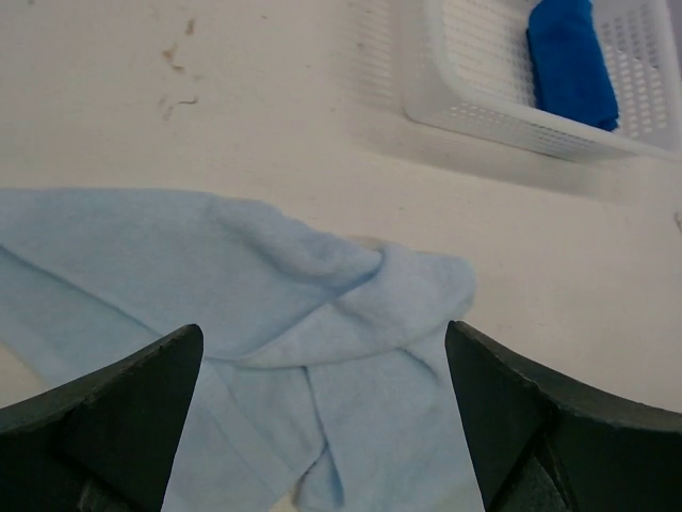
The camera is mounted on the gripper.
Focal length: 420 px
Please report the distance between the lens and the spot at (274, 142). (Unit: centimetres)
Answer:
35.5 cm or so.
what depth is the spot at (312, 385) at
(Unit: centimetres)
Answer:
Depth: 33.1 cm.
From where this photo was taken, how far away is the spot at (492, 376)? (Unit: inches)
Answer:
The camera is 4.1 in from the spot at (492, 376).
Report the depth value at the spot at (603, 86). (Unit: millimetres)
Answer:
452 mm, roughly.
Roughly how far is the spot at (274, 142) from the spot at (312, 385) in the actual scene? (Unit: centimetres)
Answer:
Around 20.5 cm.
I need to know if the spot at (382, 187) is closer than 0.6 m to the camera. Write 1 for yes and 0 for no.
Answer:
1
